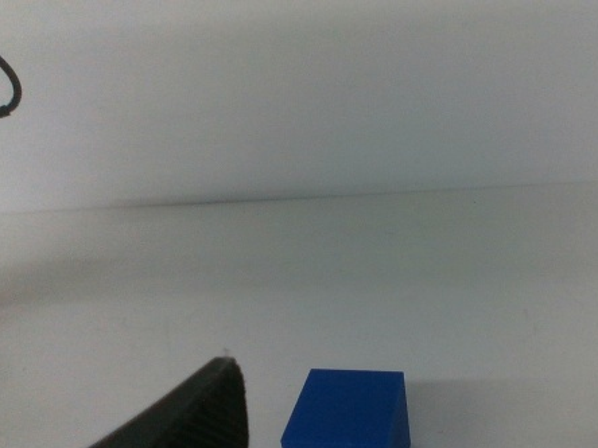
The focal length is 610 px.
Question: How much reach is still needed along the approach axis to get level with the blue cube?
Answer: 13.6 cm

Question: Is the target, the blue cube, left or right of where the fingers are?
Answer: Left

